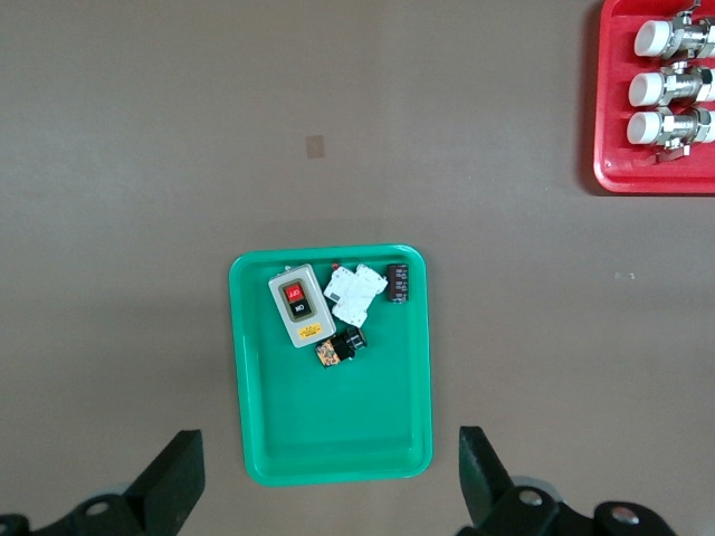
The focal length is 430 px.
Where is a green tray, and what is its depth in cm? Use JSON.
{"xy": [334, 434], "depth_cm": 62.9}
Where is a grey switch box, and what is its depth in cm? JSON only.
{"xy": [298, 305], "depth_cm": 55.7}
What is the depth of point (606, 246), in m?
0.610
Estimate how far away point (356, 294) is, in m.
0.576
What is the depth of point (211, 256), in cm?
59.6
